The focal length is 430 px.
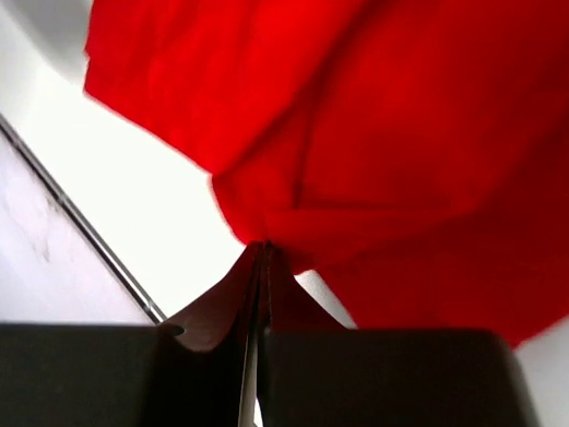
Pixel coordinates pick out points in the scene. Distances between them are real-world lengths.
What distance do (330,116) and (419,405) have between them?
0.388 feet

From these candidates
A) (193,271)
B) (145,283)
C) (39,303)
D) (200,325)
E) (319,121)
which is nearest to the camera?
(200,325)

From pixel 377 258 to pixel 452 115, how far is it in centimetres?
5.9

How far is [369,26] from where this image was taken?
118mm

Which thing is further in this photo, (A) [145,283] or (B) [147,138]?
(A) [145,283]

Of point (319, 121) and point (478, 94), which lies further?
point (319, 121)

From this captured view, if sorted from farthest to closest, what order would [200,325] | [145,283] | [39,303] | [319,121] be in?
[39,303] → [145,283] → [319,121] → [200,325]

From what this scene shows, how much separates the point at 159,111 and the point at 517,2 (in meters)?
0.135

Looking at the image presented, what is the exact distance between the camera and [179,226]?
225 millimetres

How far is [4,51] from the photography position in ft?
0.831

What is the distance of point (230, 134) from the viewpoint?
13.9 cm

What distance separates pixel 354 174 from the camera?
0.468 feet

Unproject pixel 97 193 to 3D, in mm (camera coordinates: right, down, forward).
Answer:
(-115, -12, 261)

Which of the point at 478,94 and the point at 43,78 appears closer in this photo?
the point at 478,94

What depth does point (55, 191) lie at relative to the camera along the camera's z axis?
0.297m

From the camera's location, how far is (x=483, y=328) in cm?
13.7

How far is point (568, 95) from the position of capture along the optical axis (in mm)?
99

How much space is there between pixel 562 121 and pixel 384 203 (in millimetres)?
55

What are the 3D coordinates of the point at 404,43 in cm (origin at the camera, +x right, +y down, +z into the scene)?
(3.3, -4.7, 11.6)

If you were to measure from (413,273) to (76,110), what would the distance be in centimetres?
19.8

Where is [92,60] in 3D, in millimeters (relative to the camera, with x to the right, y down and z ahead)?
(-82, -66, 180)

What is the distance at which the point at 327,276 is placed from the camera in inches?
6.80
